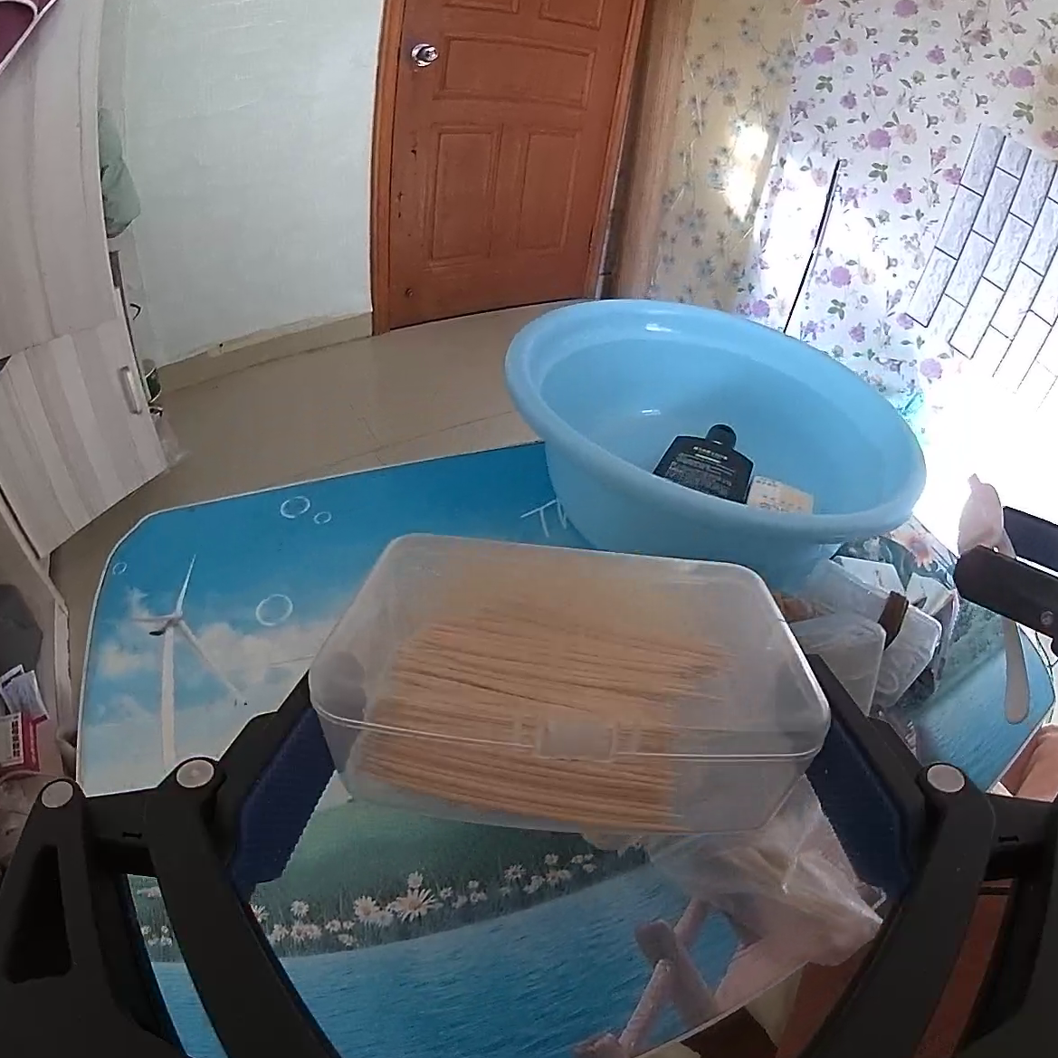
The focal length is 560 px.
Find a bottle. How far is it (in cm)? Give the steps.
Position in the image: (707, 463)
Edge pixels: (670, 446), (752, 470)
Span in pixels = √((752 - 670)² + (470 - 446)²) = 85 px
Physical span ≈ 5.9 cm
Depth = focal length · physical span / span in pixels = 560 · 5.9 / 85 = 38.9 cm
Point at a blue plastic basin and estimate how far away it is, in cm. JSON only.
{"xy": [606, 381], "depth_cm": 39.0}
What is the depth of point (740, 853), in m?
0.175
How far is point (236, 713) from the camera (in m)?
0.213
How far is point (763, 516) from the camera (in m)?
0.213
